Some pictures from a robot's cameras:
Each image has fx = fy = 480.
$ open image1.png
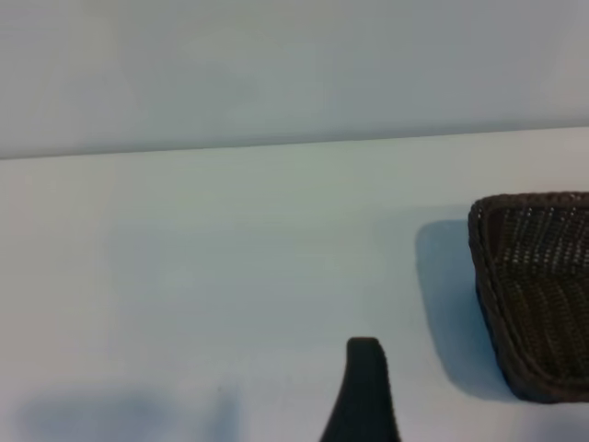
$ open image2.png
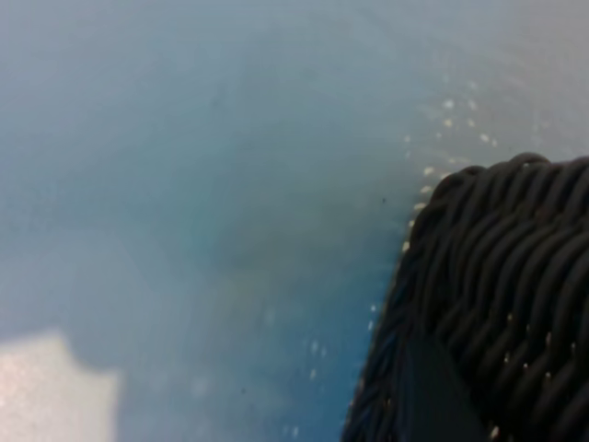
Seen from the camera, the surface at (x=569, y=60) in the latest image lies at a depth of 11.8 cm.
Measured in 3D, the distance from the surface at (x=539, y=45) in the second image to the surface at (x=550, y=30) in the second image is 0.5 cm.
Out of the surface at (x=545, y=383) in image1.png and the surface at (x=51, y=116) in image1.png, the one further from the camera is the surface at (x=51, y=116) in image1.png.
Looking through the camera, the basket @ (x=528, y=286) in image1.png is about 42.9 cm away.
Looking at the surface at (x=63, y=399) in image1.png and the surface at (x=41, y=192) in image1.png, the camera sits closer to the surface at (x=63, y=399) in image1.png.
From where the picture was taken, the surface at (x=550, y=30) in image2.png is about 11.3 cm away.
